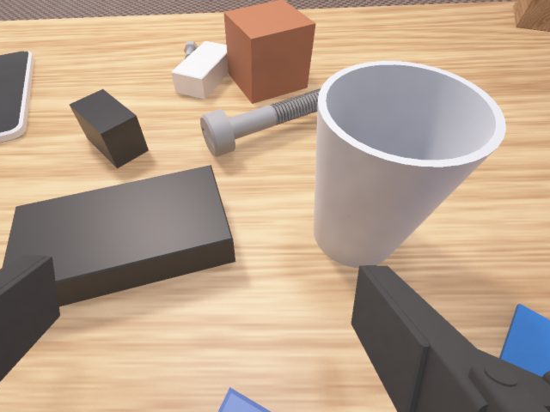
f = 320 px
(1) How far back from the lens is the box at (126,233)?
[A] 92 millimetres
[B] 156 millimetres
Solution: B
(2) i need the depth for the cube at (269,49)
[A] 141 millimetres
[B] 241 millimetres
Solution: B
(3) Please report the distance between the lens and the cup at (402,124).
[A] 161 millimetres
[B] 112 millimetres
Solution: A
